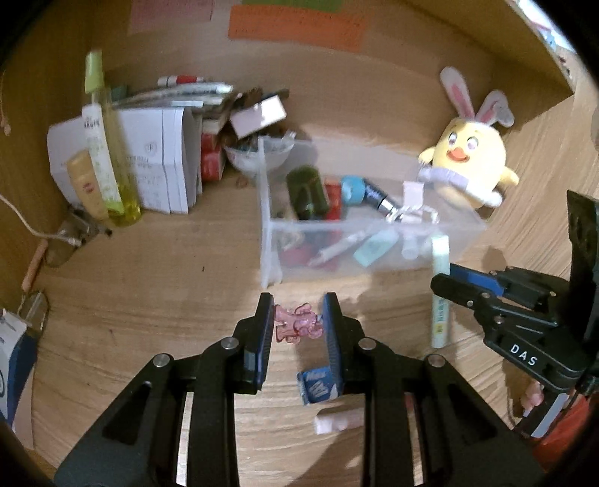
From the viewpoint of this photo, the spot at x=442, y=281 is 0.152m away.
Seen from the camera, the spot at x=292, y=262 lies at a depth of 0.192m.
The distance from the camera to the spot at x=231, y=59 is 0.259m.
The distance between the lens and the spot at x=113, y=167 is 0.184m.
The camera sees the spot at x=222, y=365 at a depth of 0.064m.
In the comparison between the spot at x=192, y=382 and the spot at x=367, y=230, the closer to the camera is the spot at x=192, y=382.
